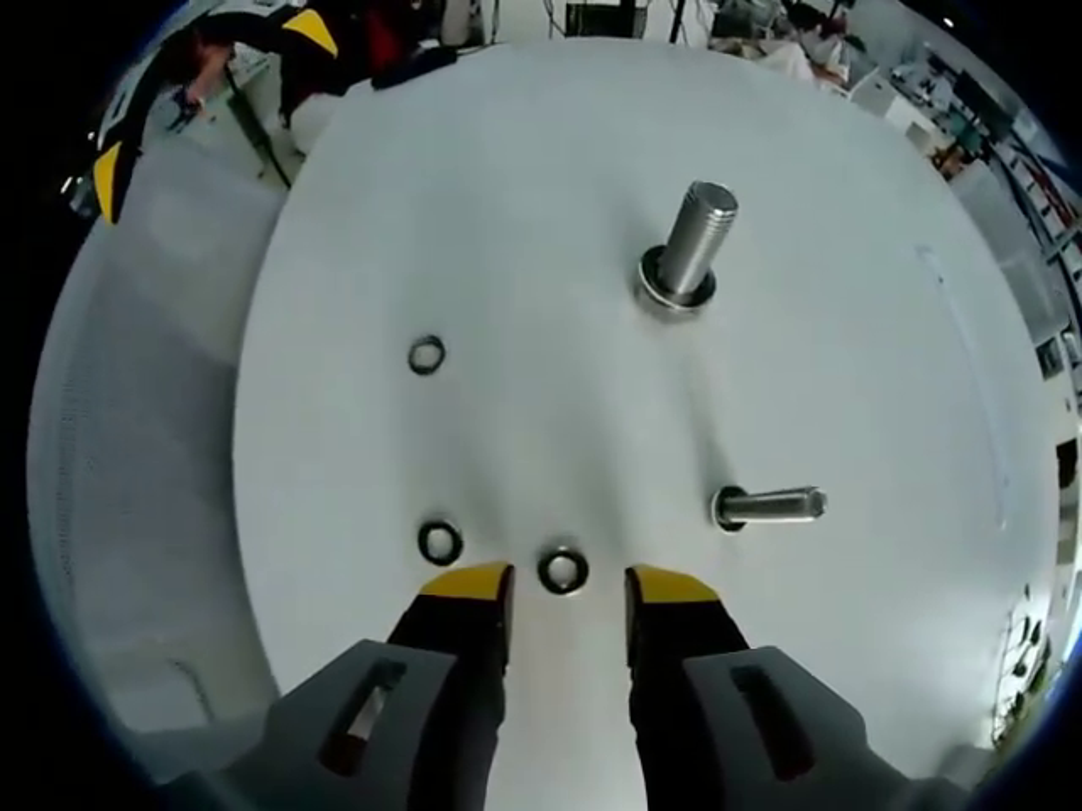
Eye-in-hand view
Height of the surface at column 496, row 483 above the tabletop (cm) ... 0.0
